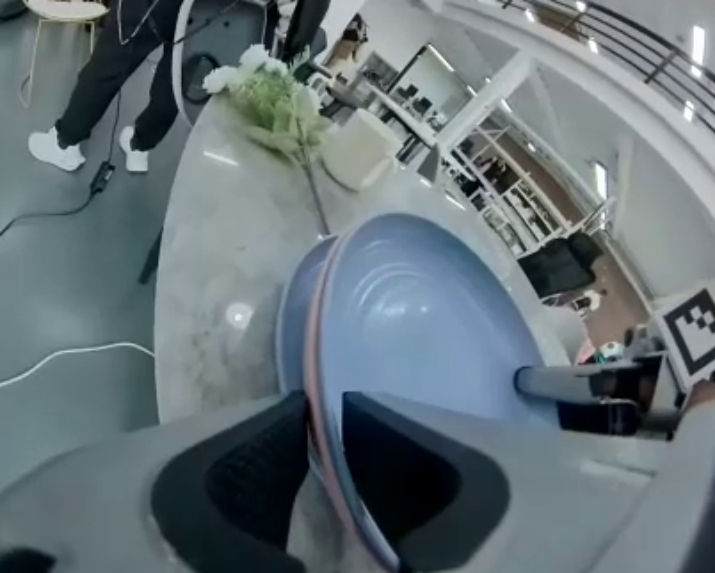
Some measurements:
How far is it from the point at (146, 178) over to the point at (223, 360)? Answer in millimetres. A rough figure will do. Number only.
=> 1273
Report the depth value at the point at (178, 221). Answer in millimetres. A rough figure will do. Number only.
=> 170
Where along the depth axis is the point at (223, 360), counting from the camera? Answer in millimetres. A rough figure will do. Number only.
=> 149
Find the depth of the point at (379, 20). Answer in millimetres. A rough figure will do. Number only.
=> 3959
